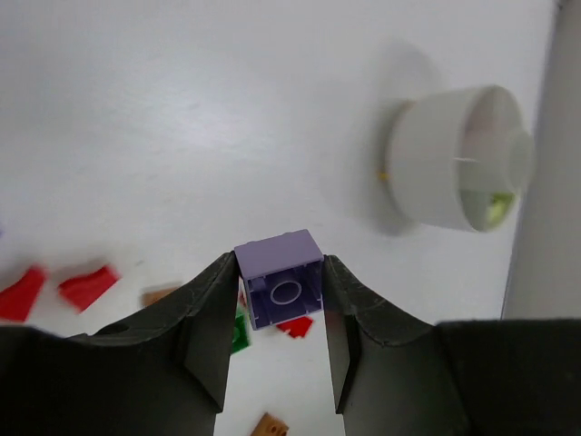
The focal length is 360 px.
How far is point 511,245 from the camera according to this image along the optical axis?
63.6 cm

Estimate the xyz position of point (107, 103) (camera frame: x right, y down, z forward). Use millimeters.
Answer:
(-121, -78, 230)

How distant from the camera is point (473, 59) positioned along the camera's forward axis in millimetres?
476

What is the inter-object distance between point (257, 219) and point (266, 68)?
0.126 meters

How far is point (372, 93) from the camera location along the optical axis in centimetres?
37.1

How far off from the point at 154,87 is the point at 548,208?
2.378 ft

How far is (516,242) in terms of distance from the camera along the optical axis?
0.650m

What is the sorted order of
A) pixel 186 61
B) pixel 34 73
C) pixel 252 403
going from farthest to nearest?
pixel 252 403 > pixel 186 61 > pixel 34 73

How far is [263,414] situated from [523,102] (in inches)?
24.18

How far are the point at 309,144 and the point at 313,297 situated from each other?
0.691ft

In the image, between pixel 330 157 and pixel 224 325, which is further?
pixel 330 157

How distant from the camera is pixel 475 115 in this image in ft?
1.189

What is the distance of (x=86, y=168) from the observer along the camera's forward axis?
0.228 meters

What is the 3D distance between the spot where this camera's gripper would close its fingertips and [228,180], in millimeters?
155

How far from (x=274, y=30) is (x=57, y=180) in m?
0.202

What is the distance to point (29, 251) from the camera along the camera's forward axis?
0.216 meters

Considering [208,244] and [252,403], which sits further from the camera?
[252,403]

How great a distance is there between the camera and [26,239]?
21.5 cm

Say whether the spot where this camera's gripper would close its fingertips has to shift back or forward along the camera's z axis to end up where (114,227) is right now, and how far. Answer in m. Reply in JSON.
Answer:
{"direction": "forward", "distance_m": 0.094}

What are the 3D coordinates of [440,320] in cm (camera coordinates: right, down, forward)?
(21.8, 14.3, 52.1)

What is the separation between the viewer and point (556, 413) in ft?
0.093

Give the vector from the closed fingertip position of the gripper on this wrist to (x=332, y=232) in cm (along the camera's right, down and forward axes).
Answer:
(4.7, -0.6, 21.6)

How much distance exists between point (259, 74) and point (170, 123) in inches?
3.40

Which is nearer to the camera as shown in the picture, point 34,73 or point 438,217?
point 34,73

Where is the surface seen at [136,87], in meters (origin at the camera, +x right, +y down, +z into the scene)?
(-0.106, -0.092, 0.239)

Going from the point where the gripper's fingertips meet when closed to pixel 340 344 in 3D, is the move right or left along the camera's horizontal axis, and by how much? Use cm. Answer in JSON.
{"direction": "right", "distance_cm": 1.7}

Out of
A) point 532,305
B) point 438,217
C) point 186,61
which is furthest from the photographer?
point 532,305
